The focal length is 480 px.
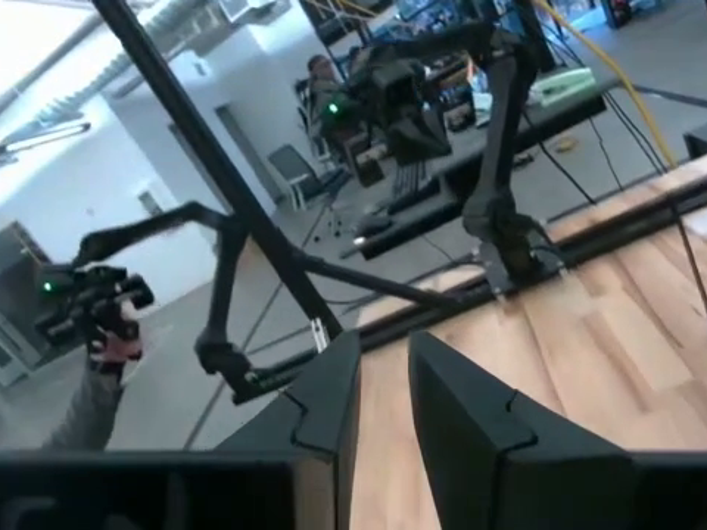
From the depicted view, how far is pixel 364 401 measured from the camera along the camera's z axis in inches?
30.96

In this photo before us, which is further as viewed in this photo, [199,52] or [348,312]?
[199,52]

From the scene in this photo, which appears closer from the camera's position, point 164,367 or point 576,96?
point 576,96

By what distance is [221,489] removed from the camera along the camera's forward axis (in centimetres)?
3.6

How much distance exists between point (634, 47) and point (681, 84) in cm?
164.7

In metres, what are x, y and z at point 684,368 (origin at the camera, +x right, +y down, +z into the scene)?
(0.363, 0.114, 0.528)

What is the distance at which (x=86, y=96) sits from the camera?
4574 millimetres

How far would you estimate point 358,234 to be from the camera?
4.300 feet

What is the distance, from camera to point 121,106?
187.16 inches

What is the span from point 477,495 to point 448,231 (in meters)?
1.189

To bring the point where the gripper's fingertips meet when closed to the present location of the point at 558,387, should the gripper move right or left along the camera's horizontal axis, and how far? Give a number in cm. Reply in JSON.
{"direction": "right", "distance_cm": 24.6}

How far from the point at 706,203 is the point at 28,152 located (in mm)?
5415

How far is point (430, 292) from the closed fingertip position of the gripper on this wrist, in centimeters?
78.2

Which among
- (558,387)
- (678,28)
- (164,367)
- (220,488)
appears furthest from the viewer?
(678,28)

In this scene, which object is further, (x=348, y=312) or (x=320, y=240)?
(x=320, y=240)

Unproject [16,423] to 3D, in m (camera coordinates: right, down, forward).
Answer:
(-2.953, 1.389, 4.106)

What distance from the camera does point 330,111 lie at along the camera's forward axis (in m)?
0.632

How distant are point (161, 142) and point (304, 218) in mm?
1717

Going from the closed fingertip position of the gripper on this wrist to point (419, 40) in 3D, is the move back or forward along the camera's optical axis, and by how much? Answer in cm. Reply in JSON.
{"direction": "forward", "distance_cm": 57.1}

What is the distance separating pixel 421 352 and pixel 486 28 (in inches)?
30.31

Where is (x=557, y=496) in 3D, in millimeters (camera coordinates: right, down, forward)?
(21, 24, 49)

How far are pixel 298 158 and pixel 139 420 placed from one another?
2.699 metres

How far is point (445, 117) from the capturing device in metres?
0.621

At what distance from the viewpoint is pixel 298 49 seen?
490.0cm

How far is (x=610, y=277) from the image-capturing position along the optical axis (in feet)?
2.392

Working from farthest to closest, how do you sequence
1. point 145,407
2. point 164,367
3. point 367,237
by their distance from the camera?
point 164,367 > point 145,407 > point 367,237

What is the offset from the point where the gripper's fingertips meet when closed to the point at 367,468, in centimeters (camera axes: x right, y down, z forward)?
(1.0, 25.8, 53.9)
